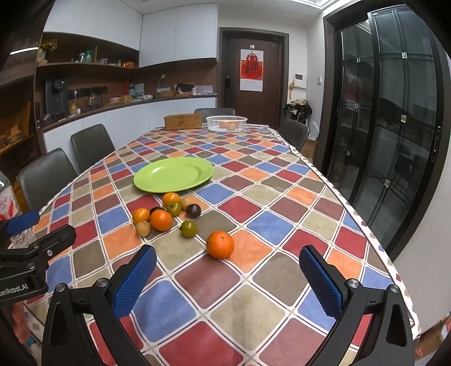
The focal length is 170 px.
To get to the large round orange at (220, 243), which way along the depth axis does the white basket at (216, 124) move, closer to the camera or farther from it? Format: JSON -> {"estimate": "closer"}
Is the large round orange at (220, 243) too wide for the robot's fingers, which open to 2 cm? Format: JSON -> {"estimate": true}
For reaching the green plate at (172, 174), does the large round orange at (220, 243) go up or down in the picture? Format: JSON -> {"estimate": "up"}
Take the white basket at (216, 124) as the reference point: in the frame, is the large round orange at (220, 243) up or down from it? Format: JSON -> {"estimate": "down"}
